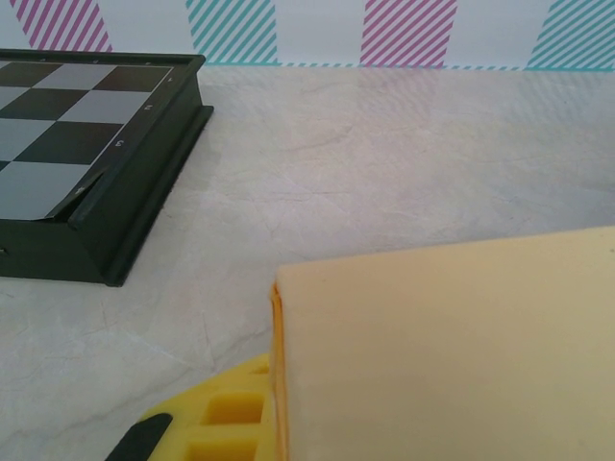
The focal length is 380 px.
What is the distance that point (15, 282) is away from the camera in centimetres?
17.9

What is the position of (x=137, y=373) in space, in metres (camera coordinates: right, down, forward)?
(-0.065, 0.056, 0.148)

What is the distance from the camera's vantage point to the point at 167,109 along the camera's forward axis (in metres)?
0.223

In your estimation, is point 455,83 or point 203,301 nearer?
point 203,301

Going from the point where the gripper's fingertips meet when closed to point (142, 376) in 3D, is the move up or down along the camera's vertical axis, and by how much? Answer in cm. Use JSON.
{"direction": "down", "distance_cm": 2.1}

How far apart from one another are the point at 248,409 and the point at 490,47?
0.434 metres

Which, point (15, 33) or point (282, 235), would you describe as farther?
point (15, 33)

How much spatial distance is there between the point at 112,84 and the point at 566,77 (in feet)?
1.283

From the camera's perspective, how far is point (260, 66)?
0.367 metres

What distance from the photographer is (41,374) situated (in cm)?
14.7

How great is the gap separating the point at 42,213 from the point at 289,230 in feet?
0.369

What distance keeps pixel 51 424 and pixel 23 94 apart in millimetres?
201

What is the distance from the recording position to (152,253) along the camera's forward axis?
0.193 meters

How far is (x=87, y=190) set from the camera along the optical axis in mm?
164

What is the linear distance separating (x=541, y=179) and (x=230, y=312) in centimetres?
21.0

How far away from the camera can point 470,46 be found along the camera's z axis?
1.253ft

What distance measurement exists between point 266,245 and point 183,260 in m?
0.043

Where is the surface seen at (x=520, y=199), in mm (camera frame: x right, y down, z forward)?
(131, -19, 224)

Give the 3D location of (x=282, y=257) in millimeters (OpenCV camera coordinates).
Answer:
(-10, 13, 191)

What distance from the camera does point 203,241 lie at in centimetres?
19.9

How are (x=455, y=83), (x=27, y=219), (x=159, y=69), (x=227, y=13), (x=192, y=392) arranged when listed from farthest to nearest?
(x=227, y=13) > (x=455, y=83) > (x=159, y=69) > (x=27, y=219) > (x=192, y=392)

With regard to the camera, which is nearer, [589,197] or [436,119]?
[589,197]

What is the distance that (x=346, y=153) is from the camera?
259 millimetres

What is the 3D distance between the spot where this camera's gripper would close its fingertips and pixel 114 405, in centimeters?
8.9

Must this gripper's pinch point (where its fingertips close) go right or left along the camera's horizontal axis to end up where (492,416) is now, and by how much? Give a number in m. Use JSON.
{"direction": "right", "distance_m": 0.028}

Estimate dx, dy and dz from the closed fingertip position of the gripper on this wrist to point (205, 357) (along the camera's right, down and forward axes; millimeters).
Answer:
(-40, 16, 59)

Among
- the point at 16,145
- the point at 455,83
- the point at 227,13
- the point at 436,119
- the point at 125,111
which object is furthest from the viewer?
the point at 227,13
